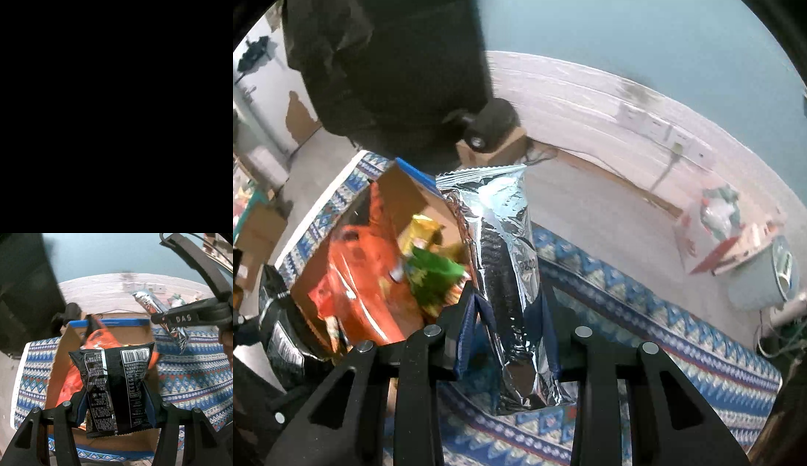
Relative to the orange bag at [360, 274], the box at [407, 186] is further back by 6.5 inches.
Ranking the long silver foil snack pack at [507, 267] and the green bag at [433, 274] by depth, the farther comes out as the green bag.
The vector from the green bag at [433, 274] to the orange bag at [360, 274] has a length of 3.7 inches.
The estimated depth of pixel [642, 202] from the camera is 30.6 inches.
Pixel [373, 270] sits 5.8 inches from the camera.
